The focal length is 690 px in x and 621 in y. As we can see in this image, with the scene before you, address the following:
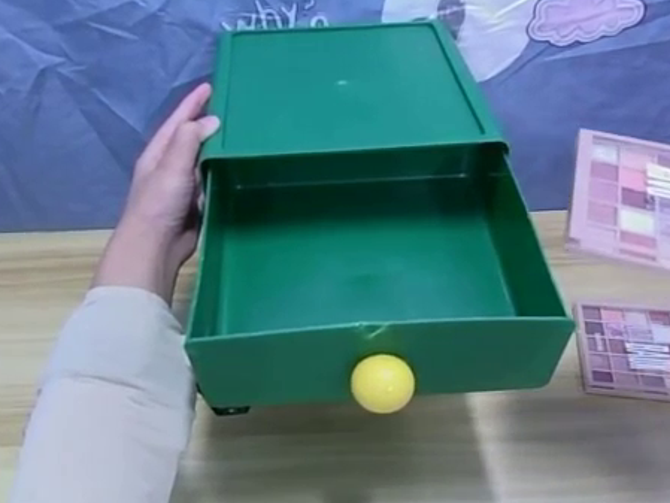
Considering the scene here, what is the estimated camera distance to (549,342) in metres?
0.340

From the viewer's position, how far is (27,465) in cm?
30.8

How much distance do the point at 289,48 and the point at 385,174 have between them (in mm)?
140

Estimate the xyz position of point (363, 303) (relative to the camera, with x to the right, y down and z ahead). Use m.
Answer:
(0.017, 0.035, 0.415)

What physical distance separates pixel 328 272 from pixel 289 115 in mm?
118

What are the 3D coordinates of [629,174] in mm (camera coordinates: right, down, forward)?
(161, -47, 376)

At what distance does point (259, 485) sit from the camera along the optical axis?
469 mm

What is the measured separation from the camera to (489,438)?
1.634ft

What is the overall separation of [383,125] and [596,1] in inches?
10.17

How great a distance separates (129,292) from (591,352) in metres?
0.365

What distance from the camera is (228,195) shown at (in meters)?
0.484

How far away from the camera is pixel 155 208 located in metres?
0.416

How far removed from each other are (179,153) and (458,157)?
19.1 centimetres

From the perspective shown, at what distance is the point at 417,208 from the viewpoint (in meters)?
0.470

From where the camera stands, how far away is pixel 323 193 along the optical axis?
48.2 centimetres

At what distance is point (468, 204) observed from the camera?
1.541 ft

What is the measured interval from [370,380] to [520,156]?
1.305 feet

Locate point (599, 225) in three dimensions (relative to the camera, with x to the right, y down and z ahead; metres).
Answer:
(0.132, -0.014, 0.343)
